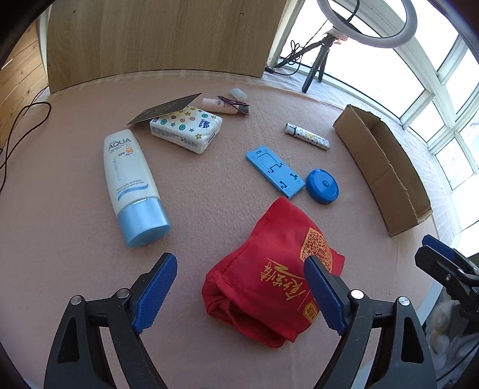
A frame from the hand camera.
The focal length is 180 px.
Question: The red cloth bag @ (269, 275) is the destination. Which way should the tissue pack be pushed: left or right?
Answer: Right.

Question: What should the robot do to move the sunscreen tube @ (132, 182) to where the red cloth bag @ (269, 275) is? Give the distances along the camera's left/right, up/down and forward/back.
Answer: 11.8 cm right, 7.0 cm down and 2.0 cm back.

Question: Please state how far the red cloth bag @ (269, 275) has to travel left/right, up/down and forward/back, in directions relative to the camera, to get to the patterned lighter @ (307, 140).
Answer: 8.7 cm right, 15.5 cm up and 14.9 cm forward.

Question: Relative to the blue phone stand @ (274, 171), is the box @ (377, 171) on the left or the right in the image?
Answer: Right.

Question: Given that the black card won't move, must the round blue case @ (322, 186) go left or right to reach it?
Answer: Left.

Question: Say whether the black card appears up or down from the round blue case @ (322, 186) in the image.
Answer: Up.

